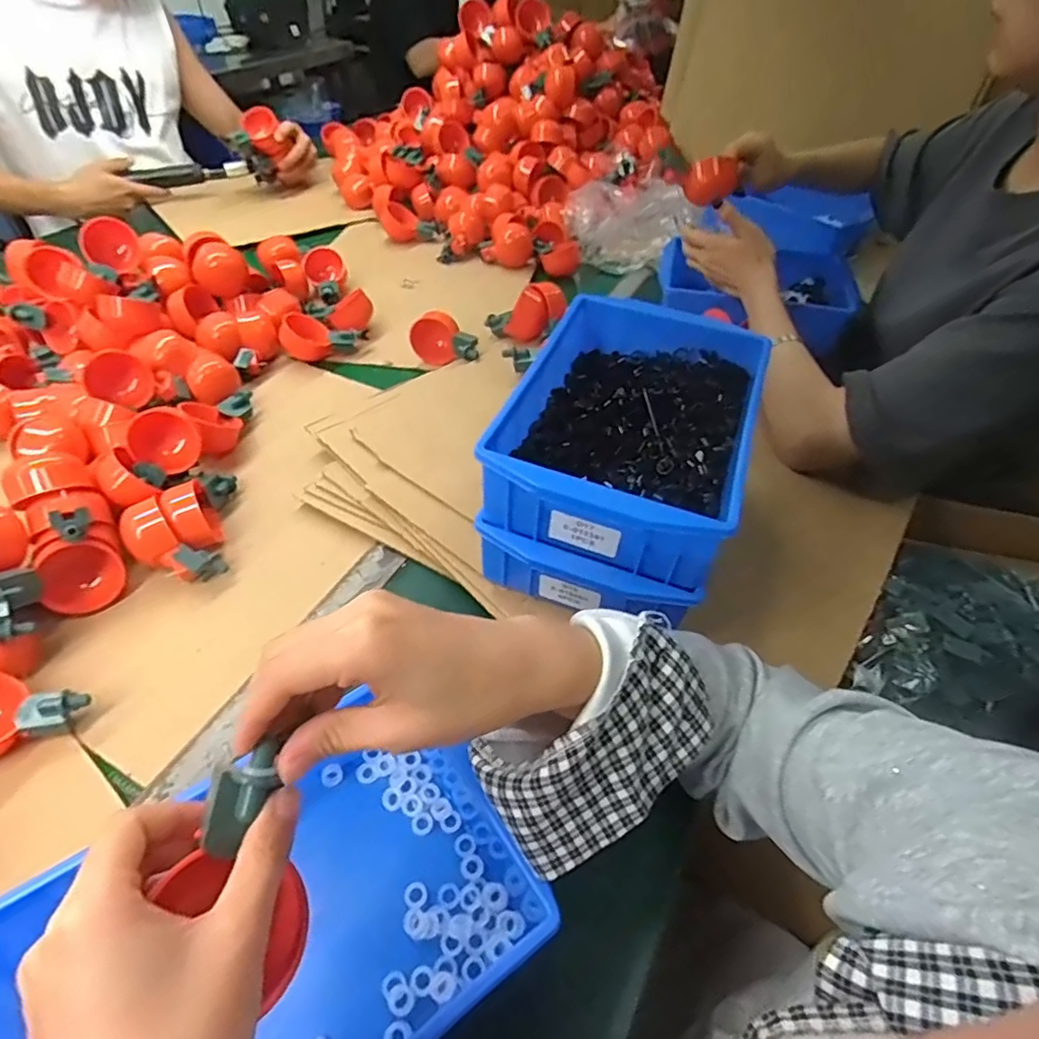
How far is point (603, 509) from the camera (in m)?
0.435
